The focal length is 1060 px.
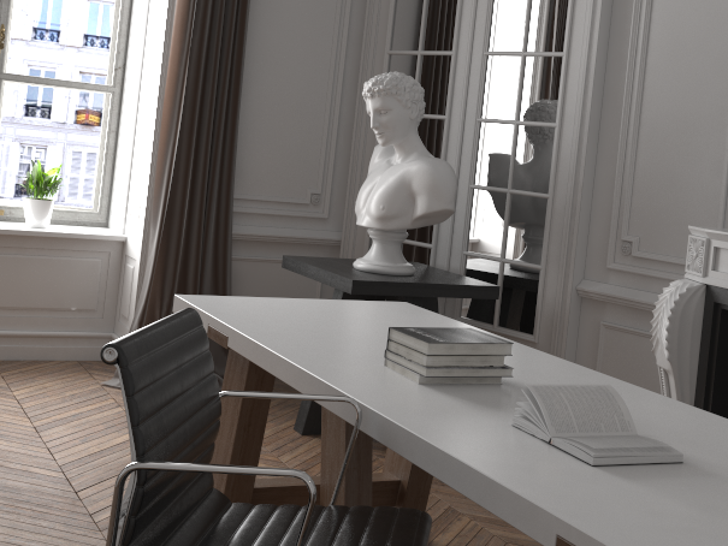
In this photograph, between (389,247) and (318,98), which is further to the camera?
(318,98)

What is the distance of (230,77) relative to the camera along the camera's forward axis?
553 cm

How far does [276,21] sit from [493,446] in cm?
398

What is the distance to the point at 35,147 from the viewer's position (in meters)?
8.60

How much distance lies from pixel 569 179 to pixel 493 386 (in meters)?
2.33

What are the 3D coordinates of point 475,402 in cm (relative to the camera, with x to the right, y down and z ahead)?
(26, 29, 252)

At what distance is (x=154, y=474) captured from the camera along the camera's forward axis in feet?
6.33

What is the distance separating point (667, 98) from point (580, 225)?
2.25ft

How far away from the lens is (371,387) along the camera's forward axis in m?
2.55

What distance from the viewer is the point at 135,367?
191cm

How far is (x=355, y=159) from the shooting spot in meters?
5.89

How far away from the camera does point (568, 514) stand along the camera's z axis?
1.80 metres

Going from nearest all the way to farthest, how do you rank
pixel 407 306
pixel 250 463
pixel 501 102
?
1. pixel 250 463
2. pixel 407 306
3. pixel 501 102

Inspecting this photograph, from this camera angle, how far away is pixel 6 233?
18.1 ft

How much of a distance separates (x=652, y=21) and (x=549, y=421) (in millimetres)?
2893

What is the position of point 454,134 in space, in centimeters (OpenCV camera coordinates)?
(46, -71, 538)

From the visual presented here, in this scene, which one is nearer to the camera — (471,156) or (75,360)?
(471,156)

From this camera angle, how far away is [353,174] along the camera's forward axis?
19.4 feet

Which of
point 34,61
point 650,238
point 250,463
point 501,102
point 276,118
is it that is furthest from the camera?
point 34,61

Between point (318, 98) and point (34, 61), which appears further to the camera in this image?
point (34, 61)

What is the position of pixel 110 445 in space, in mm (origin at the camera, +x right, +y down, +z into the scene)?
(-1027, 690, 4412)

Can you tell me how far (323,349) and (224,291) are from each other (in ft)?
9.06

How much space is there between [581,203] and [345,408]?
2.63 metres
